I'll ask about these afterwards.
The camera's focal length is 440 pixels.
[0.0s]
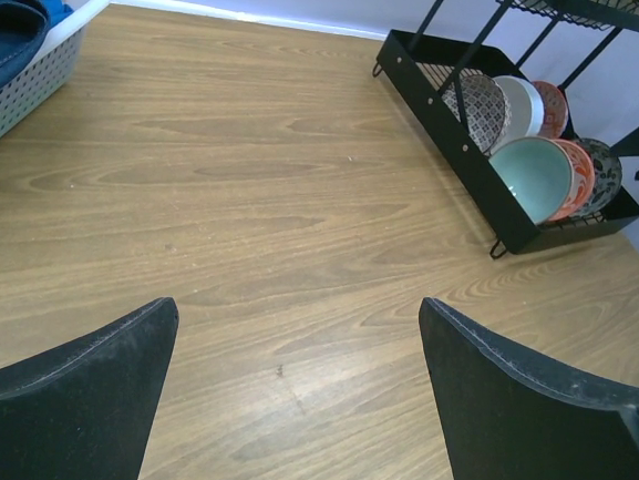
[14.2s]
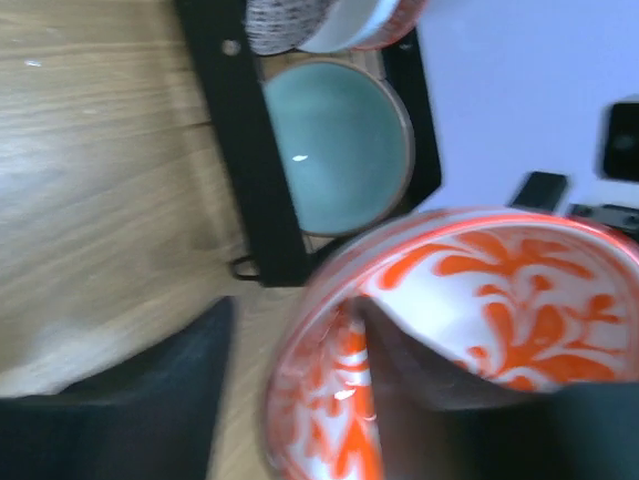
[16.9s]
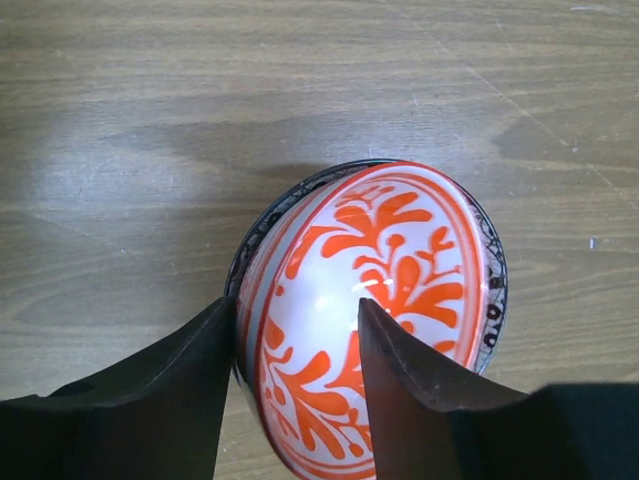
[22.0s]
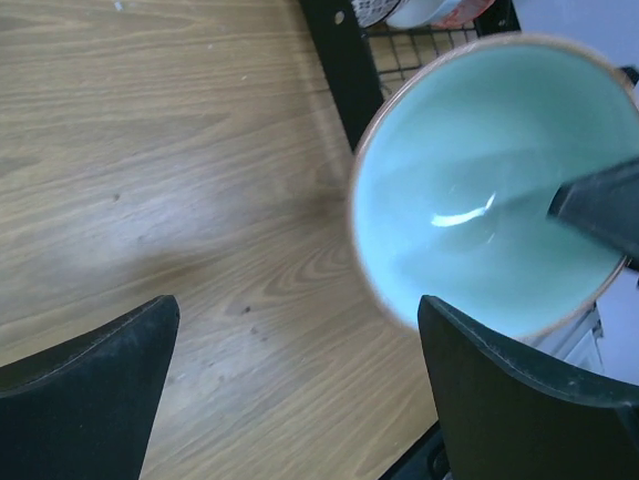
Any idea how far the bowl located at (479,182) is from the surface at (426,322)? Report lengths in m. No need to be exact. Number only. 0.08
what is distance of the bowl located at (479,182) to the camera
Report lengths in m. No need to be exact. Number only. 0.19
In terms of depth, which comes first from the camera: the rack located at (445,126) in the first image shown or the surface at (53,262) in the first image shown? surface at (53,262) in the first image shown
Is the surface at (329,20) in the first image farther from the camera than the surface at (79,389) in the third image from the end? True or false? True
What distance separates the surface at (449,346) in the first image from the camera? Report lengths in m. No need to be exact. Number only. 0.12
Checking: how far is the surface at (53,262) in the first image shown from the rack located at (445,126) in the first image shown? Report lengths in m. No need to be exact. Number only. 0.51
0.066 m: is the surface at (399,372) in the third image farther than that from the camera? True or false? True
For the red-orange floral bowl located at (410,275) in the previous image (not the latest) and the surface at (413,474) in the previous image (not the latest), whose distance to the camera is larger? red-orange floral bowl located at (410,275) in the previous image (not the latest)
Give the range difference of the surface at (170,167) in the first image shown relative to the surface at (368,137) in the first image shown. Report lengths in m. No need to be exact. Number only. -0.16
